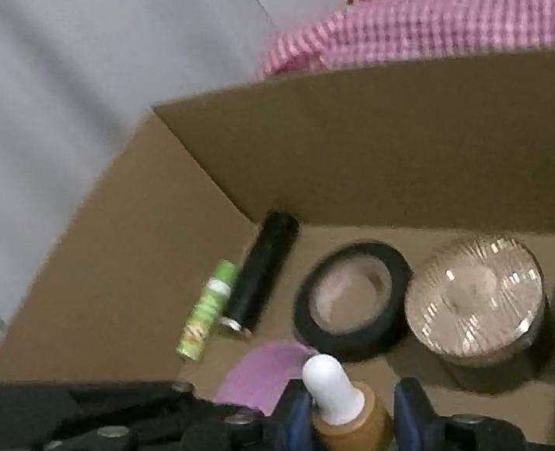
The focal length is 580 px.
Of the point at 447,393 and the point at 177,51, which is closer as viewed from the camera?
the point at 447,393

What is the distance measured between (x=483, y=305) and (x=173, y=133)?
0.212 metres

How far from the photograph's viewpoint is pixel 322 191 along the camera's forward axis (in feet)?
1.111

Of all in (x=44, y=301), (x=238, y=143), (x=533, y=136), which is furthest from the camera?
(x=238, y=143)

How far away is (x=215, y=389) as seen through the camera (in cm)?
33.5

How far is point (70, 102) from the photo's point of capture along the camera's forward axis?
1.255 m

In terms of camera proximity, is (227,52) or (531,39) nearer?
(531,39)

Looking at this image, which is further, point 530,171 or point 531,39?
point 531,39

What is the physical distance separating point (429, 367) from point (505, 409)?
0.152ft

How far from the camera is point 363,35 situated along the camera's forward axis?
17.57 inches

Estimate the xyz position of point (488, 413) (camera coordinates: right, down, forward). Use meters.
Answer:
(0.096, 0.087, 0.243)

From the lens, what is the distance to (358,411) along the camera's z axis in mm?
132

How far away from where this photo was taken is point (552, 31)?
1.173ft

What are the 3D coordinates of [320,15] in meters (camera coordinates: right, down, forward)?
(0.104, -0.570, 1.490)

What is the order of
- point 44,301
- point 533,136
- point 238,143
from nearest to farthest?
point 533,136
point 44,301
point 238,143

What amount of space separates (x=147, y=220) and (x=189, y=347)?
0.082 metres

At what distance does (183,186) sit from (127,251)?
5.7cm

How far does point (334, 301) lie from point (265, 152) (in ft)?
0.308

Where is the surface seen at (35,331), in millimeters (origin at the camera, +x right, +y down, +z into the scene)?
(-129, 54, 283)

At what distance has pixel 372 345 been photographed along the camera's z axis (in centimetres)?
28.6

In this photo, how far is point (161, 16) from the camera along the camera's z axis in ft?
4.350

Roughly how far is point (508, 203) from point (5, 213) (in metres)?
1.161

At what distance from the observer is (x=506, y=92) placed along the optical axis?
0.230 m
